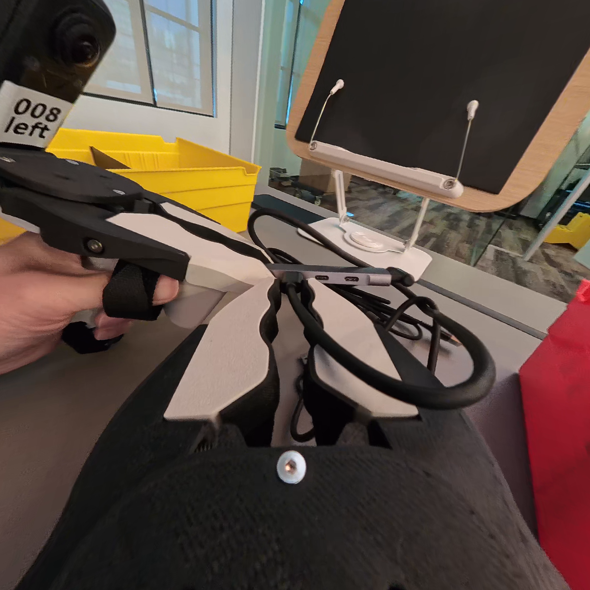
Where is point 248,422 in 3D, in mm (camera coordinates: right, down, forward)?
(-13, 37, 71)

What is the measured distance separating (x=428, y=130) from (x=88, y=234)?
0.360 metres

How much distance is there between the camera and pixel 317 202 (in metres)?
3.325

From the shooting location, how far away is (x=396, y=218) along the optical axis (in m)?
3.670

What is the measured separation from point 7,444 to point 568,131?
504 mm

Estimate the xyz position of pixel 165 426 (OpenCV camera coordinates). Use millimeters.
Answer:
(-32, 33, 62)

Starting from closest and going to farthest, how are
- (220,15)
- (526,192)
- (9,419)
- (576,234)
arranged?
1. (9,419)
2. (526,192)
3. (220,15)
4. (576,234)

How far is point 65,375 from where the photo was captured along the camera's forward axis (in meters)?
0.169

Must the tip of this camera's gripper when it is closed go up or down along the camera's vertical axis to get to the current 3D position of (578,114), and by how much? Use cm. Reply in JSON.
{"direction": "up", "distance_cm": 16.9}

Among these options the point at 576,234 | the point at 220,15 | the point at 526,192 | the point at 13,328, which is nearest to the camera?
the point at 13,328

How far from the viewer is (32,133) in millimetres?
127

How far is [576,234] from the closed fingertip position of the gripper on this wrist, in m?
5.776

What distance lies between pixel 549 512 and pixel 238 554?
203mm

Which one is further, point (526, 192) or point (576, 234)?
point (576, 234)

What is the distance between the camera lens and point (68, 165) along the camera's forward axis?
13.9 centimetres

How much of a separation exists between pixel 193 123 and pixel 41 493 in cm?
351.0

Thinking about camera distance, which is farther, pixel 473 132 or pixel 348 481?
pixel 473 132

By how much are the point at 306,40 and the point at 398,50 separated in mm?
4683

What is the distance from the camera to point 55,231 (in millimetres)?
103

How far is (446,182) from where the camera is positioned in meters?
0.282

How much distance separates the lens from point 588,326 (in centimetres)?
17.7

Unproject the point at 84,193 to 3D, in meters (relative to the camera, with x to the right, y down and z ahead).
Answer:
(-0.099, -0.048, 0.117)

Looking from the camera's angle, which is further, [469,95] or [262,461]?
[469,95]

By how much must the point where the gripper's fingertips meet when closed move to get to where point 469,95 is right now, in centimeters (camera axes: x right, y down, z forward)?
(19.8, -21.8, 13.4)

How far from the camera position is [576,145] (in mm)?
4496

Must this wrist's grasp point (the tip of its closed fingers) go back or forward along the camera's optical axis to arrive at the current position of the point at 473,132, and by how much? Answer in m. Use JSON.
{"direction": "forward", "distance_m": 0.133}

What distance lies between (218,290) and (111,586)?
11.5 centimetres
